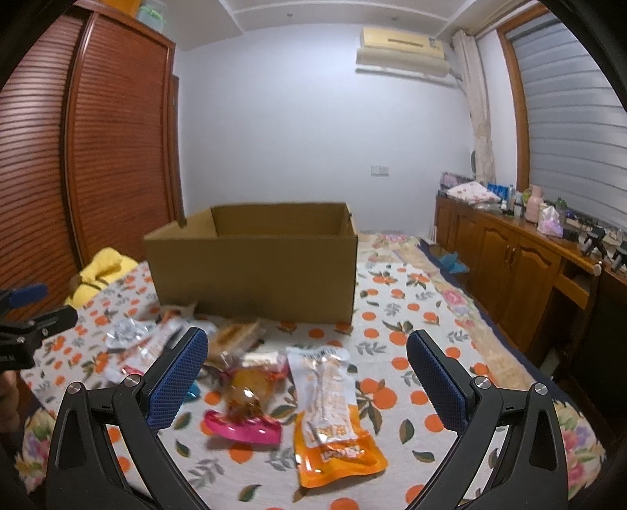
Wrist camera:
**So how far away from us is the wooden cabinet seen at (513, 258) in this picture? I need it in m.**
0.990 m.

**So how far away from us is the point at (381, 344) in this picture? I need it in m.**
0.270 m.

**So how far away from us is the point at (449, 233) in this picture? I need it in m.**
1.824 m.

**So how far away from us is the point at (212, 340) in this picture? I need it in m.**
0.250 m.

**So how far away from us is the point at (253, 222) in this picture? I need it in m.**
0.505 m.

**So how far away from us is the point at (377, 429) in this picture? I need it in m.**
0.165 m.

